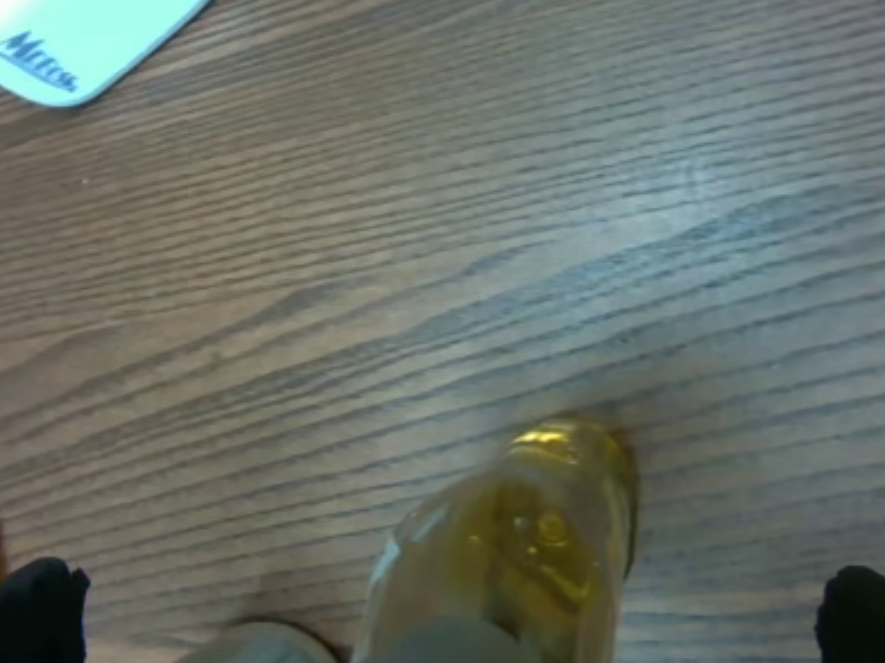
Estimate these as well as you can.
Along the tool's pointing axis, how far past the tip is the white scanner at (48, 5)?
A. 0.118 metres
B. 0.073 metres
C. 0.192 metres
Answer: C. 0.192 metres
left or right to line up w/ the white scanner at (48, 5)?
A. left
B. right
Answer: A. left
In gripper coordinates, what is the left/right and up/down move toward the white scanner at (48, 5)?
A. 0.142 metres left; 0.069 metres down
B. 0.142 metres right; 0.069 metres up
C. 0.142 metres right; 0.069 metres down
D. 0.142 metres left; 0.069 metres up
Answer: D. 0.142 metres left; 0.069 metres up
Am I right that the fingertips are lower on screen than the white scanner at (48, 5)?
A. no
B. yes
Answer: B. yes
